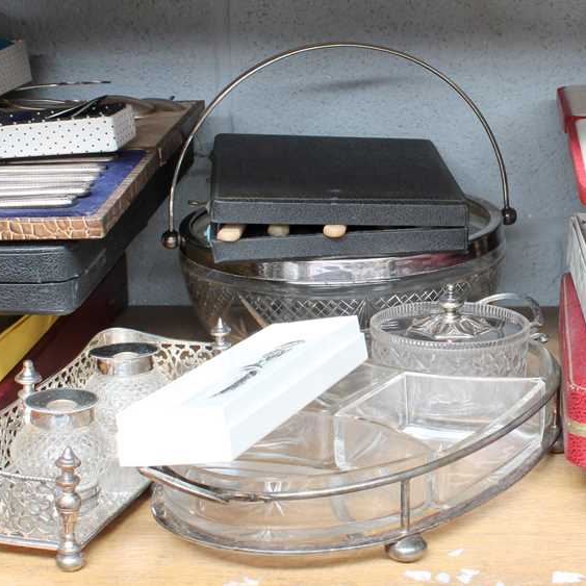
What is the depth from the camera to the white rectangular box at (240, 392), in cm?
83.3
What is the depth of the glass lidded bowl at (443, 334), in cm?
102.8
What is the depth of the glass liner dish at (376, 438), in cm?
90.0
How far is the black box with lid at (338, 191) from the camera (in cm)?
106.8
